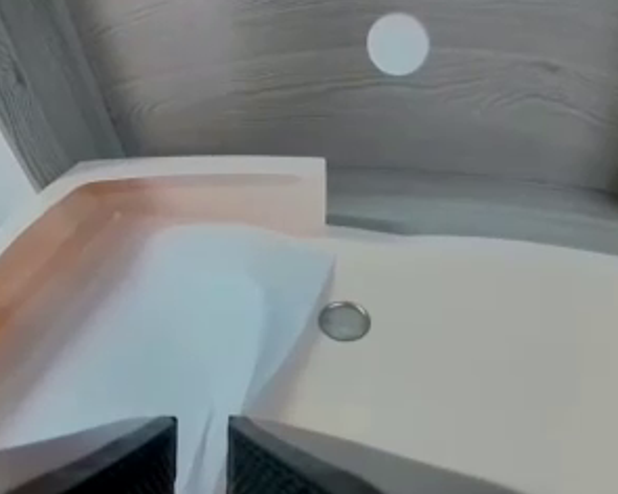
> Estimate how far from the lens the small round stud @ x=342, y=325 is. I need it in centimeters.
18.3 centimeters
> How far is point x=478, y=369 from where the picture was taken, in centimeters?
16.3 centimeters
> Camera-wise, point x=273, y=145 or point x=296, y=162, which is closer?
point x=296, y=162
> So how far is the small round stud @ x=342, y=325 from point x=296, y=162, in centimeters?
10.8 centimeters
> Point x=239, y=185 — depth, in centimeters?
21.0 centimeters
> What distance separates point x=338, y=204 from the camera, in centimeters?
27.5 centimeters
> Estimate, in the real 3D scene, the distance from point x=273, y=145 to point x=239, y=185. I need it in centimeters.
12.2 centimeters
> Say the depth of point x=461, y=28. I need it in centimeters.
22.7 centimeters
